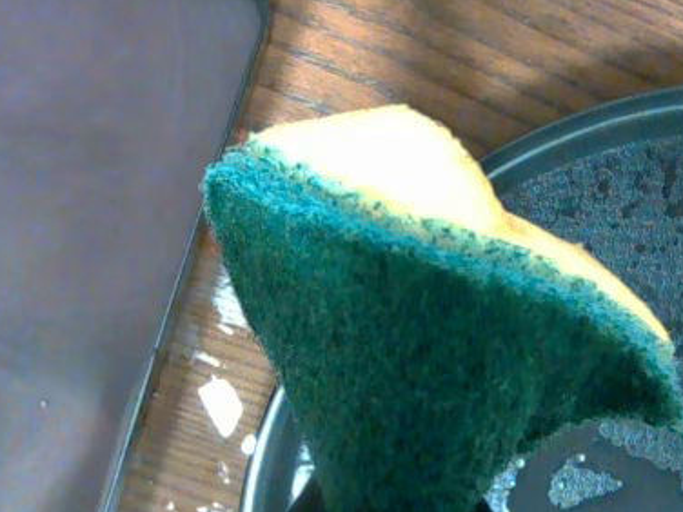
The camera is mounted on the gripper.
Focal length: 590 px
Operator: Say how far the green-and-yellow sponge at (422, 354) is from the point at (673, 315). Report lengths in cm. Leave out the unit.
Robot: 19
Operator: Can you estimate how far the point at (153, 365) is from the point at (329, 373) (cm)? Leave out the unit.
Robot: 18
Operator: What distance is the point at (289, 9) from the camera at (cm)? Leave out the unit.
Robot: 21
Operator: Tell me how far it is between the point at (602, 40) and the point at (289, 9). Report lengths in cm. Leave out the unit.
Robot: 11
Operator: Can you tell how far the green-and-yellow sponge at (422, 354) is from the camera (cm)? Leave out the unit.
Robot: 6
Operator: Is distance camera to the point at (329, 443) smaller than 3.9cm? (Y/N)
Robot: N.
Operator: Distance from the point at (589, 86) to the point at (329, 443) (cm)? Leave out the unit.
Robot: 19
